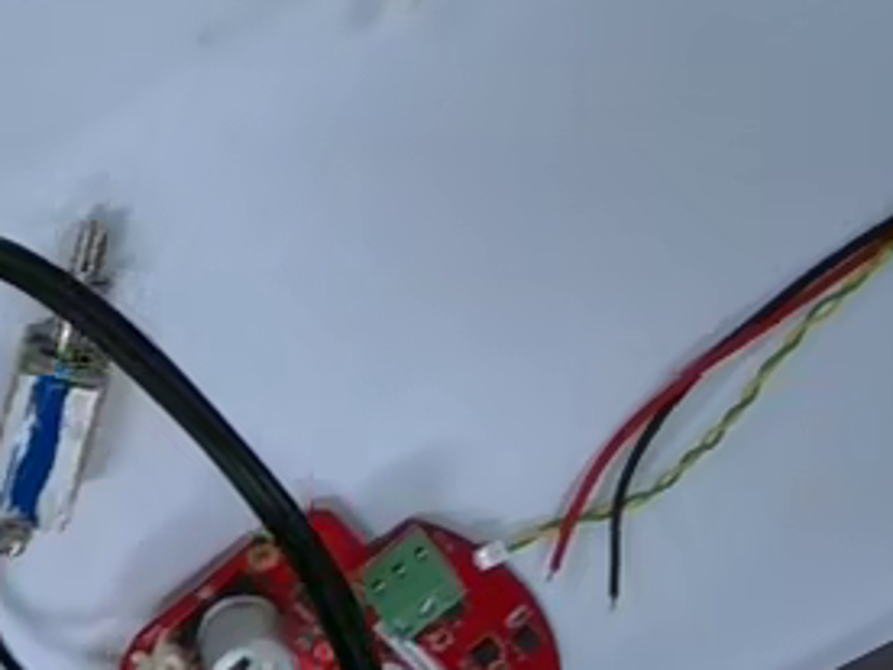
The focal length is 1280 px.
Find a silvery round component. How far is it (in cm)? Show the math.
Location: (231, 642)
Edge pixels: (202, 657), (281, 640)
Apparent size = √((281 - 202)² + (657 - 640)²) = 81 px
Physical size ≈ 1.5 cm
Depth = focal length × physical size / apparent size = 1280 × 1.5 / 81 = 23.7 cm
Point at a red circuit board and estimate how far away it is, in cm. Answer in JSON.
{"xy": [493, 648], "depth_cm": 24.9}
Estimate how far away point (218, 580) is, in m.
0.23
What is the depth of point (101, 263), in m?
0.21
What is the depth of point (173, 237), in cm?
21.1
